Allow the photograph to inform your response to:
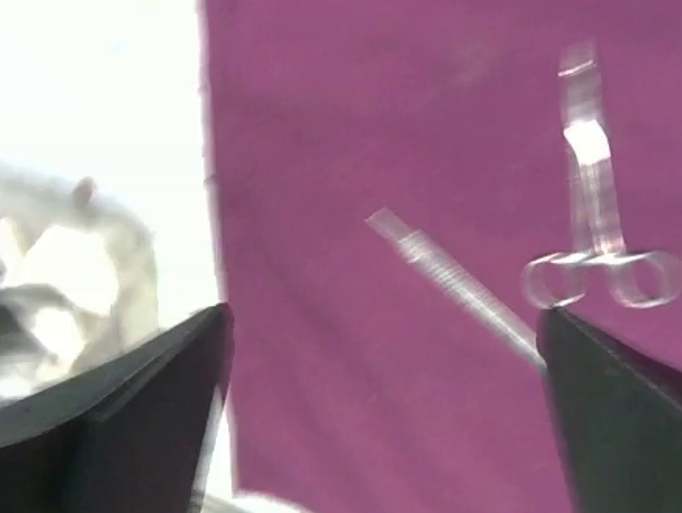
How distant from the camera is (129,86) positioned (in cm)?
35.8

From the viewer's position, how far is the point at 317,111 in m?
0.31

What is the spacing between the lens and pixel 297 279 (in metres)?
0.36

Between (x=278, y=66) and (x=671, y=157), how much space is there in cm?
18.9

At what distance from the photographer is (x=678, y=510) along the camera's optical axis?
8.0cm

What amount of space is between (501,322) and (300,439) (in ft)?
0.58

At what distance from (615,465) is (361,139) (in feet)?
0.75

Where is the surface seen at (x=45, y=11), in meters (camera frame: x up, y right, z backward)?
(0.141, -0.169, -0.361)

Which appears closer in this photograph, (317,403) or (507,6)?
(507,6)

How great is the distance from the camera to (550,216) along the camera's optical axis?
28.2 cm

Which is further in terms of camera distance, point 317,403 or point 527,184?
point 317,403

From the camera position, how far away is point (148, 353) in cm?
11.2

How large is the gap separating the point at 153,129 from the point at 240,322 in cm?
12.9

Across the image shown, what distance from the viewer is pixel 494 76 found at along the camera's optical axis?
0.27 m

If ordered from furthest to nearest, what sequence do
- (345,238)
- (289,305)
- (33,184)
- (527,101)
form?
(33,184)
(289,305)
(345,238)
(527,101)

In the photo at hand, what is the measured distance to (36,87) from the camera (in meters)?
0.39

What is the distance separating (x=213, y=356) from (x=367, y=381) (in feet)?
0.79

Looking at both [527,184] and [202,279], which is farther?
[202,279]

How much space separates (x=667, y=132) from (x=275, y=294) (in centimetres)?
23.0

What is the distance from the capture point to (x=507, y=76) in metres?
0.26

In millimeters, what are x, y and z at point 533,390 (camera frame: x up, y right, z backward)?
(-73, 105, -327)

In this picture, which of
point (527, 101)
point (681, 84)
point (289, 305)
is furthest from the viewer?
point (289, 305)

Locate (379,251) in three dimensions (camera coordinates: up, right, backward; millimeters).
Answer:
(3, 21, -330)
